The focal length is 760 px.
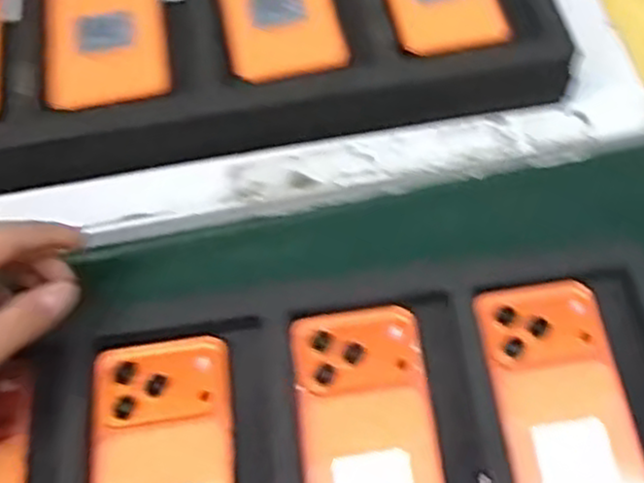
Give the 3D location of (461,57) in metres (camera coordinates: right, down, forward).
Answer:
(0.095, -0.125, 0.498)

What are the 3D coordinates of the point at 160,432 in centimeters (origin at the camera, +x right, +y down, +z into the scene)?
(-9.0, 10.7, 46.0)

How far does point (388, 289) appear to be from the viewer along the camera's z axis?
0.49 m

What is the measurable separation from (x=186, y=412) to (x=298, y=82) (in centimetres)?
21.7

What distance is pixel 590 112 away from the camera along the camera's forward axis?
532mm

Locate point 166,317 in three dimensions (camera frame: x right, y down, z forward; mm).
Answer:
(-92, 44, 479)

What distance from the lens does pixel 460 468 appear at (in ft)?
1.43

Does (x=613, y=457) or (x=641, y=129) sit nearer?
(x=613, y=457)

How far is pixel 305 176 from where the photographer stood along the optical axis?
20.64 inches

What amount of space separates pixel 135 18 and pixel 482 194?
273 millimetres

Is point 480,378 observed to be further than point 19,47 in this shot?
No

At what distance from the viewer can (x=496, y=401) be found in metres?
0.45

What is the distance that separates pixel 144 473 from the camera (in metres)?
0.45

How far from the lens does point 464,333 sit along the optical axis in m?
0.47

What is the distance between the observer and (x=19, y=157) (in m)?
0.49

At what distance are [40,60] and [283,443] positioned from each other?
0.29 meters

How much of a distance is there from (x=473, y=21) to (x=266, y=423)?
29.3 cm

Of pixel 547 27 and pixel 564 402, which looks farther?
pixel 547 27

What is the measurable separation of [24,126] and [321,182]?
0.626 feet

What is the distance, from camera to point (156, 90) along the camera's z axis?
0.51 metres

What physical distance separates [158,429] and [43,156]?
18.5 centimetres
